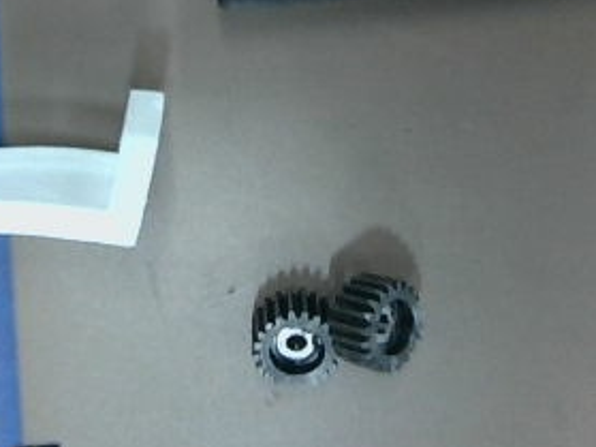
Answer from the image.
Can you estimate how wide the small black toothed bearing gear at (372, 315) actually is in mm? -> 22
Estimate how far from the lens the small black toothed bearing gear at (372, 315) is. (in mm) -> 226
